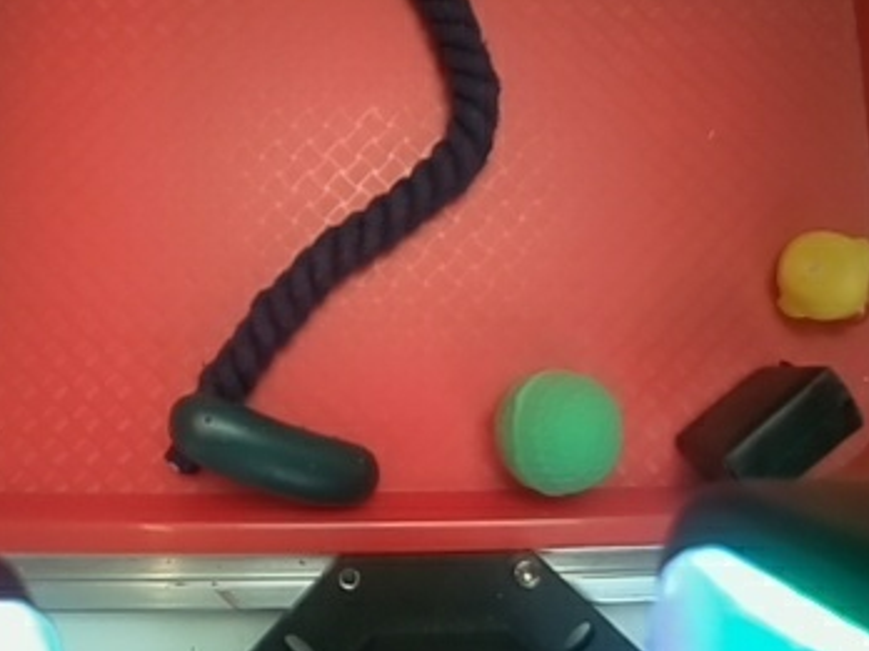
(1) More than 0.02 metres wide: is that true of the green ball? Return a boolean.
Solution: True
(2) Can you estimate how far the green ball seen at x=558, y=430 is from the box seen at x=770, y=425?
Solution: About 0.064 metres.
(3) Tell me the distance from the viewpoint to the box.
Solution: About 0.246 metres.
